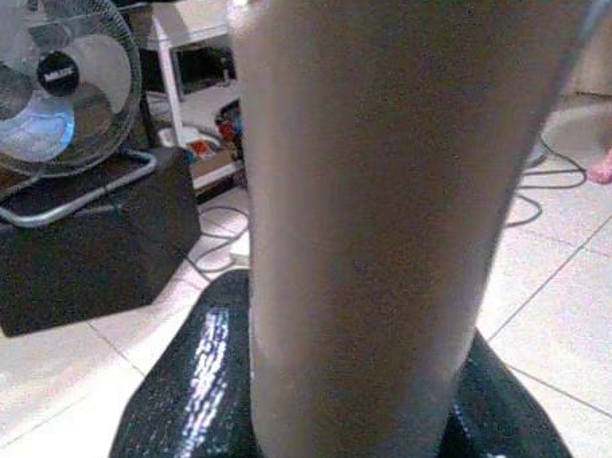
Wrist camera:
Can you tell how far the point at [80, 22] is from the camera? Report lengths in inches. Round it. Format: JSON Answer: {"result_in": 45}
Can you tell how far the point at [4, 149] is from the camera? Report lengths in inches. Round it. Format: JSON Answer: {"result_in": 42}
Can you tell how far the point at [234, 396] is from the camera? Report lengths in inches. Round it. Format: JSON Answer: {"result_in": 2}
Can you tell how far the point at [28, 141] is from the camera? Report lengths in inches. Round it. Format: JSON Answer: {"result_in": 43}
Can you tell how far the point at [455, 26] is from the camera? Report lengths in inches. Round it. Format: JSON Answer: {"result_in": 2}
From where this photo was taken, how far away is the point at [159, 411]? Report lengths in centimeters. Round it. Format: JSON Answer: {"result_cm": 6}
